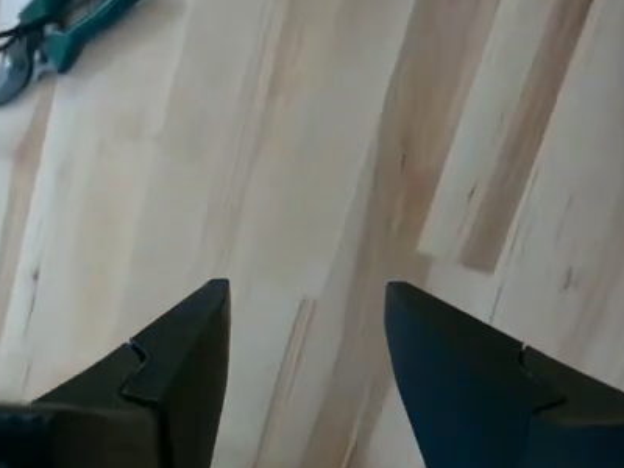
Before approaching the green-handled pruner seen at [41, 46], how far must I move horizontally and vertically to be lined up, in mm?

165 mm left and 52 mm up

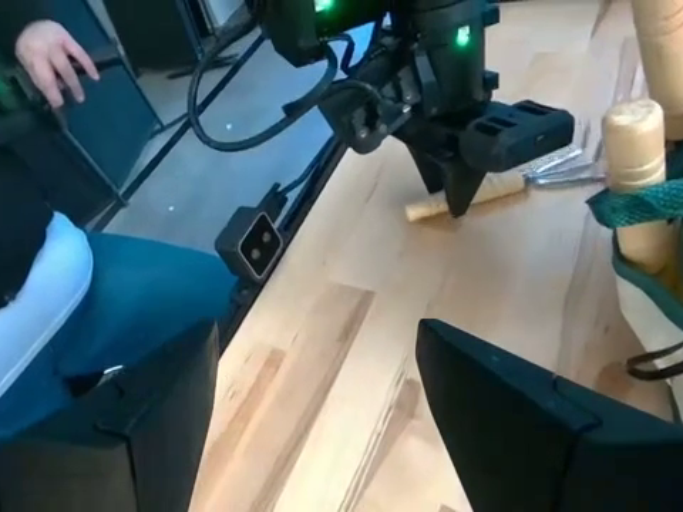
Before approaching the wooden handle seen at [663, 27], how far must I move horizontally and vertically to be lined up, in mm?

145 mm right and 78 mm up

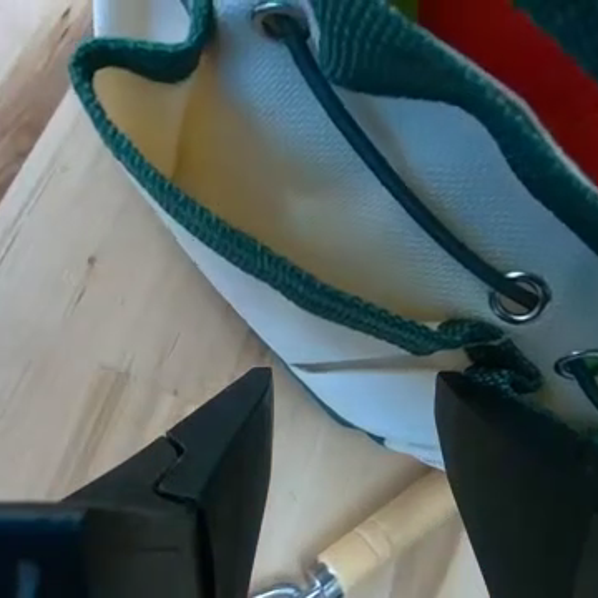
Before approaching the wooden handle seen at [421, 509], how far must I move horizontally and vertically to be lined up, in mm?

36 mm right and 94 mm down

